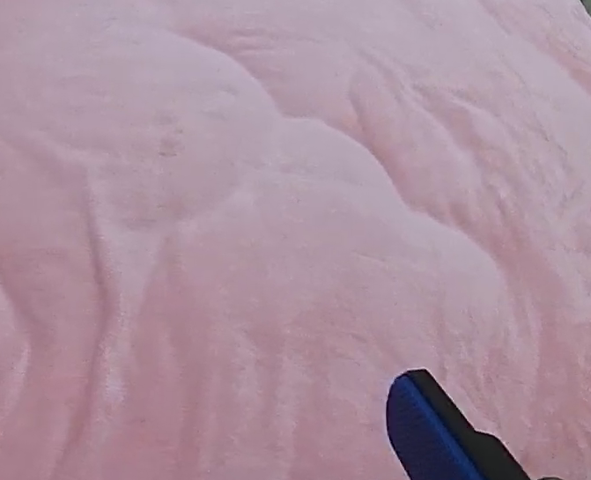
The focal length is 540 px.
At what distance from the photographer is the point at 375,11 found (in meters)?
0.672

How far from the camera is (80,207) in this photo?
0.467 m

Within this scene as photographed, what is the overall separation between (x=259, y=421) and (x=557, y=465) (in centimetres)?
28.2

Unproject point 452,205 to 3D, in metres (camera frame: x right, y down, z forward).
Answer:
(0.161, -0.033, 0.535)

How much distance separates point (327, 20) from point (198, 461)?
1.724 feet

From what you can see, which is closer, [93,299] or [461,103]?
[93,299]

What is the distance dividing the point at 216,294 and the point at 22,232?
0.186 m

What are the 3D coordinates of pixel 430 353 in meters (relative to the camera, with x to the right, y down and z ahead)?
(0.120, 0.097, 0.457)

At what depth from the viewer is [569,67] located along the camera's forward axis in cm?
68.2

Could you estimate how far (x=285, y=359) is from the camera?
0.434 metres

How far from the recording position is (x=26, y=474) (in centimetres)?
35.6

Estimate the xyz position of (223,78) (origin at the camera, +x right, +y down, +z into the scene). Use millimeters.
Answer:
(-75, -176, 572)

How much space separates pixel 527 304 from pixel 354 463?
227 millimetres

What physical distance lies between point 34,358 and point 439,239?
381 mm

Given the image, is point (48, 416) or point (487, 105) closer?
point (48, 416)

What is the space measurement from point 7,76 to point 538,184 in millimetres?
613

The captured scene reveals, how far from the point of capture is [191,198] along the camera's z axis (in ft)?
1.611

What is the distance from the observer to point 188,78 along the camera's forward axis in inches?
22.22

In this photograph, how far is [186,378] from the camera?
1.357ft

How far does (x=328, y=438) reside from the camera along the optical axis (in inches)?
16.16

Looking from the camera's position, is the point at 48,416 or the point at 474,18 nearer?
the point at 48,416
